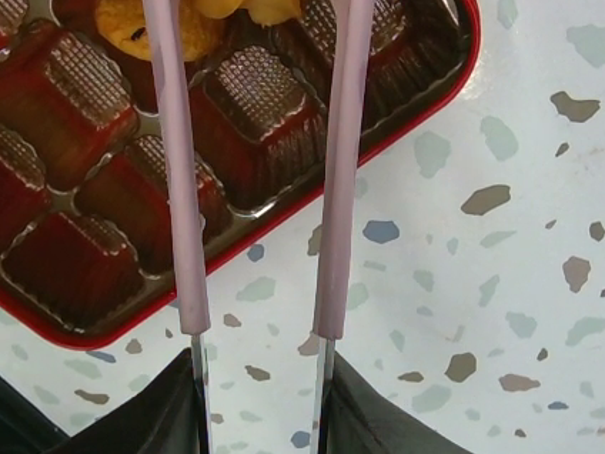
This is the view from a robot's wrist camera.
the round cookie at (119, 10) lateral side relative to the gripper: Left.
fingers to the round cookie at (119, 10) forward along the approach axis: 3.5 inches.
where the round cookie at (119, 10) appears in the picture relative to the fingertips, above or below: Above.
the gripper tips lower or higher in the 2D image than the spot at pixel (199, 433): Higher.
